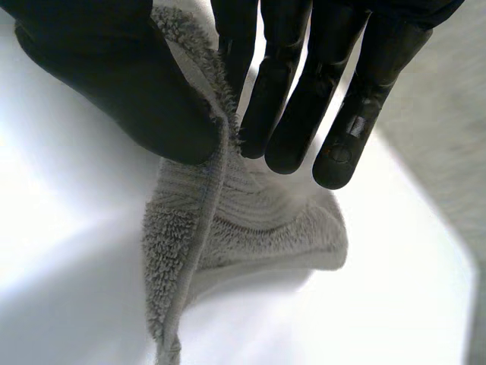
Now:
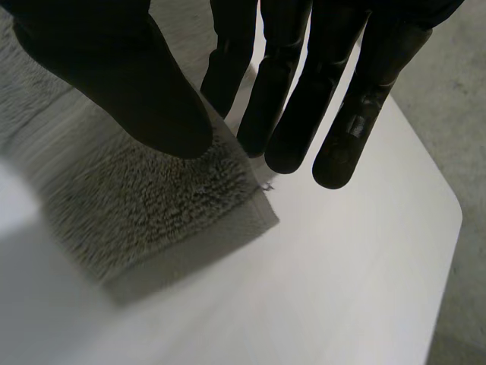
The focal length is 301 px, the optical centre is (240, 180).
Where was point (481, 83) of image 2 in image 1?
[477, 145]
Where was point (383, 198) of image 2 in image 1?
[395, 262]
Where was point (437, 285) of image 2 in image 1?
[459, 351]
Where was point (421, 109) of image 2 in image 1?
[424, 168]
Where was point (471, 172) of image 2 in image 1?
[479, 228]
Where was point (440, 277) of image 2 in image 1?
[461, 341]
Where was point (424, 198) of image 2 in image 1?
[436, 257]
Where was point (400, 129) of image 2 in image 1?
[405, 188]
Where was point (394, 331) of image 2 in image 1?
out of view
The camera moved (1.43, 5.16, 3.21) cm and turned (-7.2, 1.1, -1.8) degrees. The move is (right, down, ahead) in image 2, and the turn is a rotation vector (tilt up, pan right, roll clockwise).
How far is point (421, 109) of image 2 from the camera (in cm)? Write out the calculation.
Match in image 1: (424, 168)
Lens distortion: small
Without the rotation = (424, 168) rotated by (7.2, -1.1, 1.8) degrees = (419, 136)
Disparity in y = 136 − 109 = 27 px
Pixels from centre = 136 − 180 = -44 px
Depth = (focal length × move down − pixels from centre × move ahead) / disparity = (301 × 5.16 − (-44) × 3.21) / 27 = (1553.16 − (-141.24)) / 27 = 1694.4 / 27 = 62.8 cm
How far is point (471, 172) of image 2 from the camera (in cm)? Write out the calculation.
Match in image 1: (479, 228)
Lens distortion: small
Without the rotation = (479, 228) rotated by (7.2, -1.1, 1.8) degrees = (466, 197)
Disparity in y = 197 − 172 = 25 px
Pixels from centre = 197 − 180 = 17 px
Depth = (focal length × move down − pixels from centre × move ahead) / disparity = (301 × 5.16 − 17 × 3.21) / 25 = (1553.16 − 54.57) / 25 = 1498.59 / 25 = 59.9 cm
